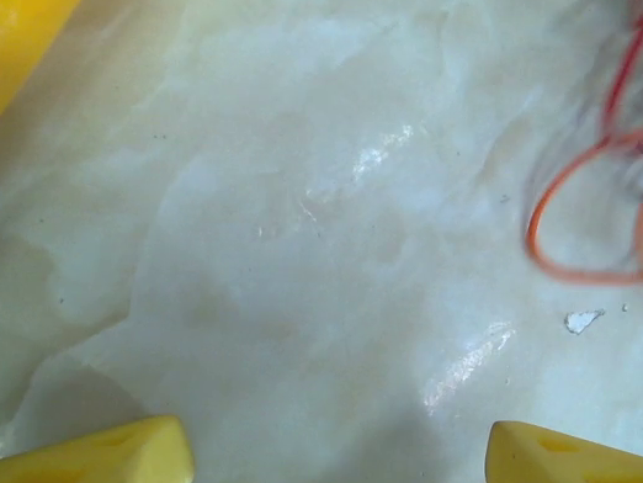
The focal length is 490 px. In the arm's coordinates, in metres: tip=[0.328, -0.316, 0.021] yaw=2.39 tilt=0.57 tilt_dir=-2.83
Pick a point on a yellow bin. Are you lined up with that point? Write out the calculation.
Yellow bin: at (5, 12)
Going straight down, the gripper lands at: (322, 432)
Gap right in the image ≈ -0.058 m
Gap up in the image ≈ 0.075 m
Image right, in the arm's axes = (cos(yaw), sin(yaw)) = (cos(2.39), sin(2.39)) = (-0.731, 0.683)
Image up, in the arm's axes = (-sin(yaw), cos(yaw)) = (-0.683, -0.731)
Move = gap right · image right + gap up · image up = -0.058 · (-0.731, 0.683) + 0.075 · (-0.683, -0.731) = (-0.009, -0.094) m
New position = tip + move = (0.328, -0.316) + (-0.009, -0.094) = (0.319, -0.410) m
Length of the move = √((-0.009)² + (-0.094)²) = 0.094 m
Lined up (within 0.02 m)? 0.094 ≥ 0.02, so no
